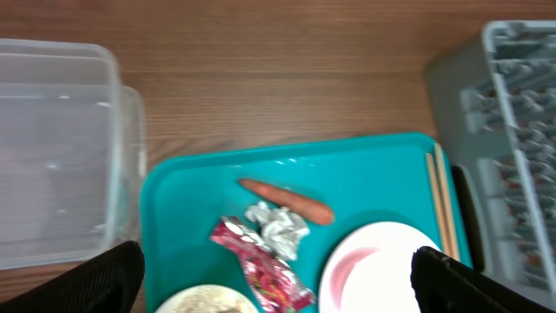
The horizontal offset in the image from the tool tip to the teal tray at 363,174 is 4.6 in right.
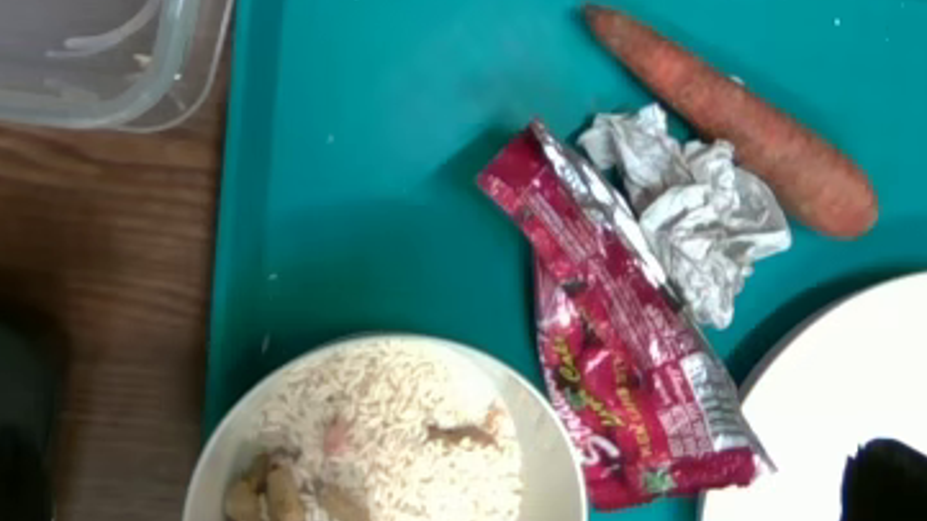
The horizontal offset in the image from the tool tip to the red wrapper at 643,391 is 2.5 in right.
